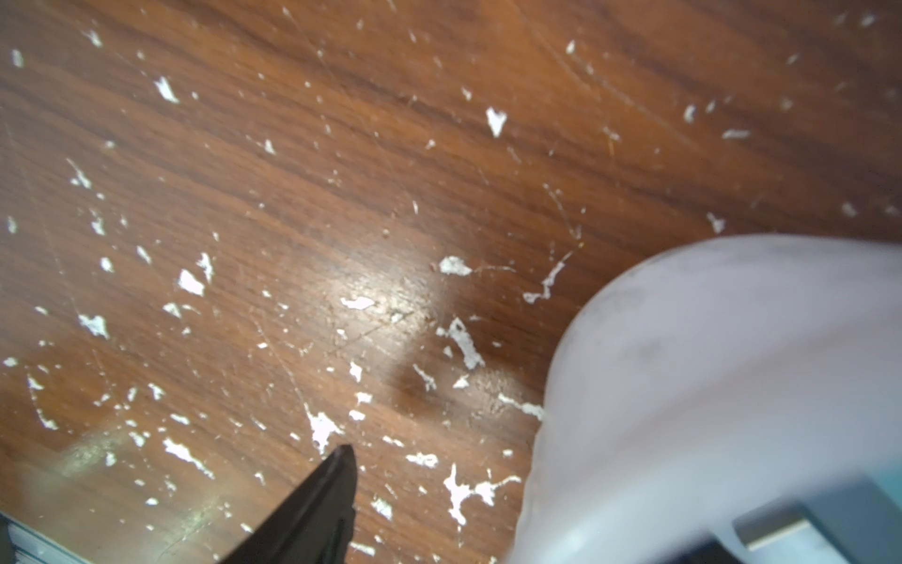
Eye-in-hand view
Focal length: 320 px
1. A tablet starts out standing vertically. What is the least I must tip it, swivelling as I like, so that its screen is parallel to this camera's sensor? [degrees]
67
